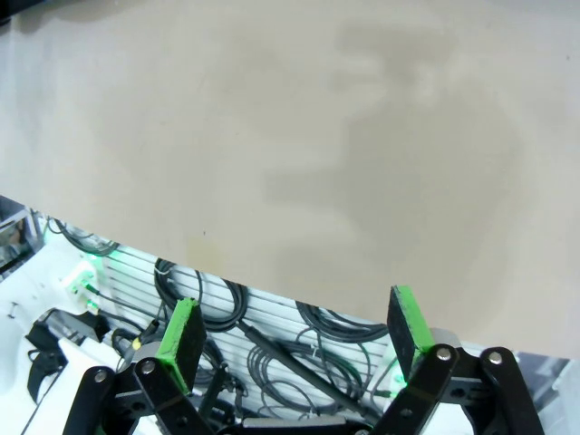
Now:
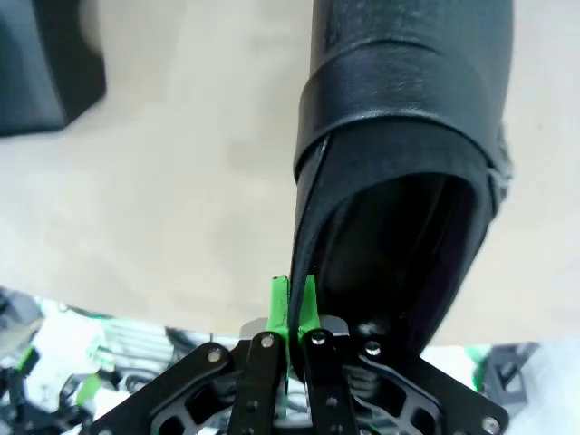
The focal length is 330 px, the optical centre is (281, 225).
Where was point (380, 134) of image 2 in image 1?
moved
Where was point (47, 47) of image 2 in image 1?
out of view
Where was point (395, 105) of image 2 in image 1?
out of view
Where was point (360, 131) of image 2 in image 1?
moved
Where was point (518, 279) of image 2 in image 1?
[554, 221]
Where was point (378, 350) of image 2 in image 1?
on the gripper
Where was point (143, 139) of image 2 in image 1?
[154, 23]
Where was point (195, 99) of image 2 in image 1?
out of view
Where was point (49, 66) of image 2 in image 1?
out of view
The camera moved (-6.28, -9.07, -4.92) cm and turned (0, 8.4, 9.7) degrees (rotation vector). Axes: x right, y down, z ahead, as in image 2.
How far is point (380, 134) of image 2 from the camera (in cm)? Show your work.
Same point in image 1: it moved, so can't triangulate
Estimated depth ≈ 8.3 cm
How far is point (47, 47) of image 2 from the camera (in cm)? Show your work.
Same point in image 1: out of view, so can't triangulate
Estimated depth ≈ 19.1 cm
